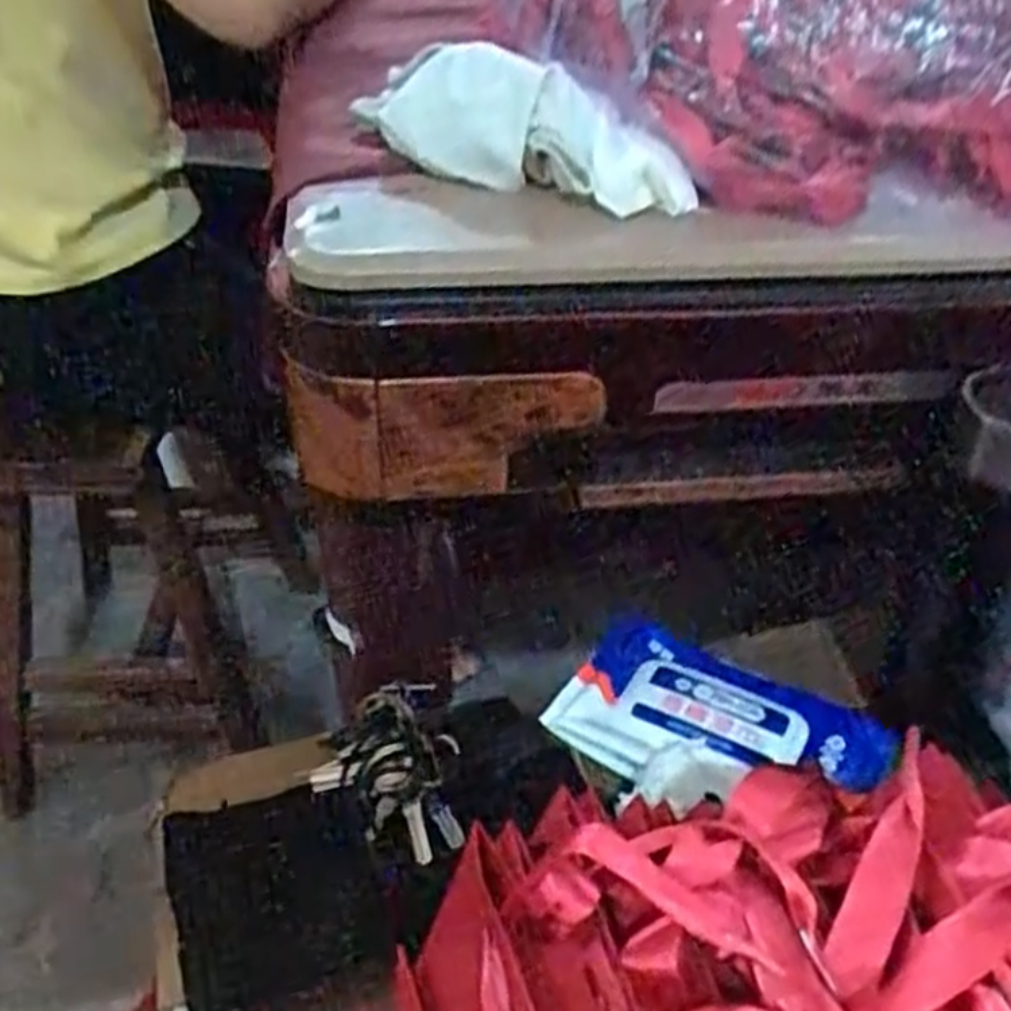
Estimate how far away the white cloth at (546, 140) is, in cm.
46.6
